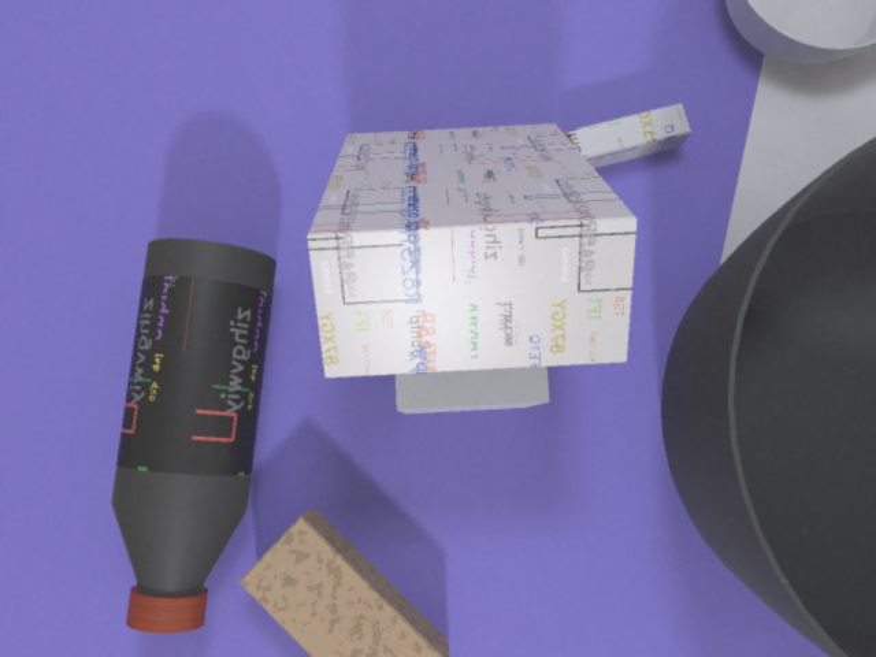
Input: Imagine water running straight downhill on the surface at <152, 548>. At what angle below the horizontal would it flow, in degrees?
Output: roughly 25 deg
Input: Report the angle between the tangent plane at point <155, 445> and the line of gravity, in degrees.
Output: roughly 81 deg
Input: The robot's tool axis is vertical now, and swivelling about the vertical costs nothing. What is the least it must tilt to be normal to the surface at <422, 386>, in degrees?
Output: roughly 0 deg
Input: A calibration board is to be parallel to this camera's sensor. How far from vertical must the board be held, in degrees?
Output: roughly 83 deg
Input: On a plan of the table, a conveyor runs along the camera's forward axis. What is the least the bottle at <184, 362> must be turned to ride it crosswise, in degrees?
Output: roughly 85 deg
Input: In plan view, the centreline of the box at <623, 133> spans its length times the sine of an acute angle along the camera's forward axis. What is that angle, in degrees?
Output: roughly 14 deg
